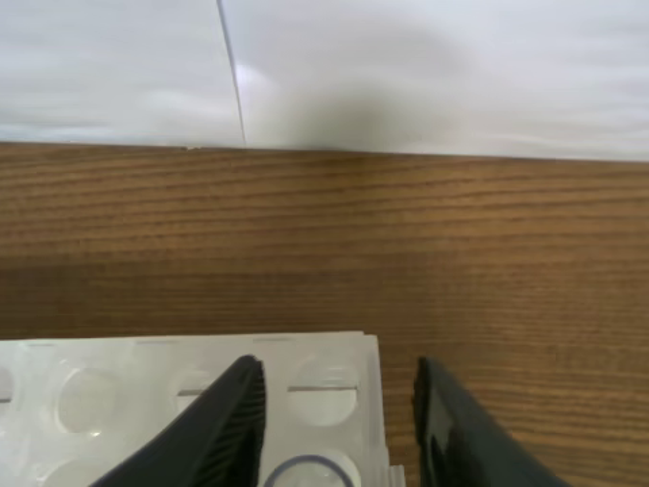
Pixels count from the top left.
- Which lies at a shorter distance from the camera: the spot at [103, 421] or the white backdrop located at [475, 68]?
= spot at [103, 421]
- Say the depth of the spot at [98, 447]. I need it in inches.
= 4.6
- If you measured straight from the spot at [322, 165] to the spot at [137, 138] with a ruler, what would you get, in inches?
= 4.3
